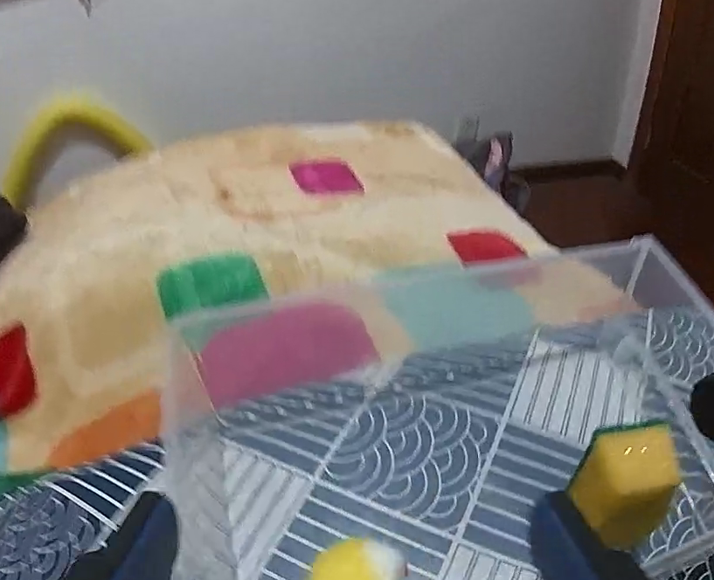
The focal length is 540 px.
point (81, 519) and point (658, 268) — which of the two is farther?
point (658, 268)

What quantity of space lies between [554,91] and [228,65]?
1.22 m

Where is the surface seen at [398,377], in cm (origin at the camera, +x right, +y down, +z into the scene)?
(2.2, 4.7, 28.8)

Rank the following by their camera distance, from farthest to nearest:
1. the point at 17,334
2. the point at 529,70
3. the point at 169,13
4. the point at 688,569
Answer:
1. the point at 529,70
2. the point at 169,13
3. the point at 17,334
4. the point at 688,569

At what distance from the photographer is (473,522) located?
22.6cm

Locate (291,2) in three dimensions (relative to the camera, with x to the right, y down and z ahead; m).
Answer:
(-0.175, -0.795, 1.319)

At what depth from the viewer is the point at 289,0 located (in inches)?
51.77

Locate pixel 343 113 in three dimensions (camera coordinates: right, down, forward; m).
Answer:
(-0.039, -0.543, 1.594)

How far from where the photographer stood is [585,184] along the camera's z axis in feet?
7.04

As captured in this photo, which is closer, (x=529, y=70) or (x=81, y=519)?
(x=81, y=519)

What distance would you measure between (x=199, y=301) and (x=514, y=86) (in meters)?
1.66

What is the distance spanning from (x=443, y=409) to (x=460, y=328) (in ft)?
0.14

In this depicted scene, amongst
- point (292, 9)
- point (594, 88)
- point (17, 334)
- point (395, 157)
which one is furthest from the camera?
point (594, 88)

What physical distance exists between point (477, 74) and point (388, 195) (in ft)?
4.03

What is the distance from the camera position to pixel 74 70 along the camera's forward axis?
116.2 centimetres

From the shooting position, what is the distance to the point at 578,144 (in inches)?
82.31

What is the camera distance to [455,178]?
78.0 centimetres

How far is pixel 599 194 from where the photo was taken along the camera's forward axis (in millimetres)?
2081

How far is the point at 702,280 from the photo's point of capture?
5.464ft

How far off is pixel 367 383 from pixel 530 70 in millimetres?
1833

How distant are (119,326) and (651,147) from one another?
220.5 cm

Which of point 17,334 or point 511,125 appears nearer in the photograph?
point 17,334

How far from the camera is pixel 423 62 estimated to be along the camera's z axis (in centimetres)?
159.7
